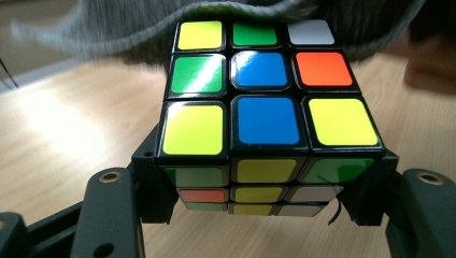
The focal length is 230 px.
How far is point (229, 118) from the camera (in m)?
0.071
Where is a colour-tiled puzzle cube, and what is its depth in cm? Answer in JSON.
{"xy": [268, 139], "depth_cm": 6.6}
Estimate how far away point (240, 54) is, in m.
0.082
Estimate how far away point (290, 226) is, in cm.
17.3
